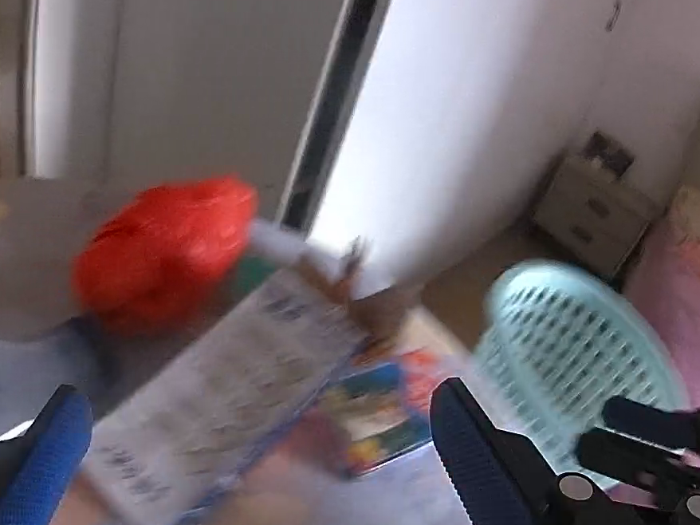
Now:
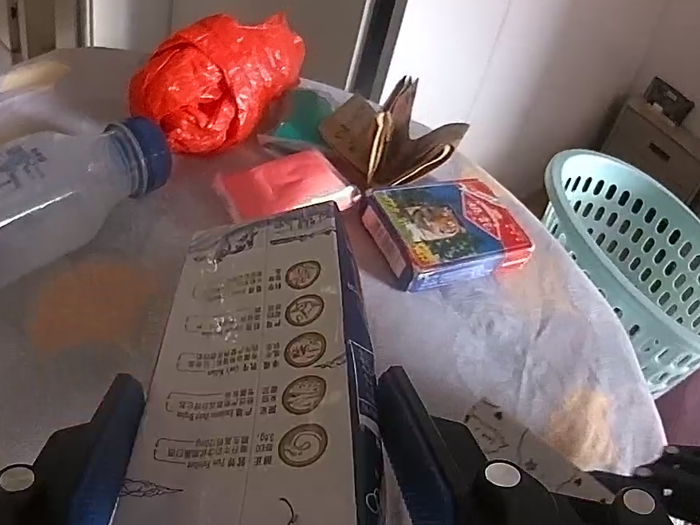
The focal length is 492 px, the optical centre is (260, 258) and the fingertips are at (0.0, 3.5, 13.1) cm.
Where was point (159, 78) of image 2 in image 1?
[108, 267]
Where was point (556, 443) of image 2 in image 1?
out of view
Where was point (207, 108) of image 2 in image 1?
[156, 297]
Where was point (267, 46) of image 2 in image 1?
[216, 221]
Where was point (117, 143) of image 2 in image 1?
[65, 346]
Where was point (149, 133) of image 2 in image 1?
[96, 325]
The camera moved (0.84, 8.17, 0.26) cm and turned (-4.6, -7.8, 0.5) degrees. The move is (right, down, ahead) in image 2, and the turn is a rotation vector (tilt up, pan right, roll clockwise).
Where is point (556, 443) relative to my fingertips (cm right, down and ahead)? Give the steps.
In image 1: out of view, so can't triangulate
Depth ≈ 18.5 cm
Right of the camera ≈ 13.6 cm
Down from the camera ≈ 8.5 cm
Offset = (right, down, depth) - fingertips = (13.6, 8.5, 18.5) - (0.0, 3.5, 13.1) = (13.6, 5.0, 5.4) cm
Would the fingertips close on that exact spot? no
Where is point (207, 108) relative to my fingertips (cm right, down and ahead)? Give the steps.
In image 1: (156, 297)
Lens distortion: small
Without the rotation = (156, 297) rotated by (4.6, 7.8, -0.5) degrees = (225, 258)
Disparity in y = 258 - 108 = 150 px
Pixels from centre = 258 - 258 = 0 px
Depth = (focal length × move down - pixels from centre × move ahead) / disparity = (492 × 8.17 - 0 × 0.26) / 150 = (4019.64 - 0) / 150 = 4019.64 / 150 = 26.8 cm
Right of the camera ≈ -3.0 cm
Down from the camera ≈ -8.4 cm
Offset = (right, down, depth) - fingertips = (-3.0, -8.4, 26.8) - (0.0, 3.5, 13.1) = (-3.0, -11.9, 13.7) cm
Would the fingertips close on that exact spot? no
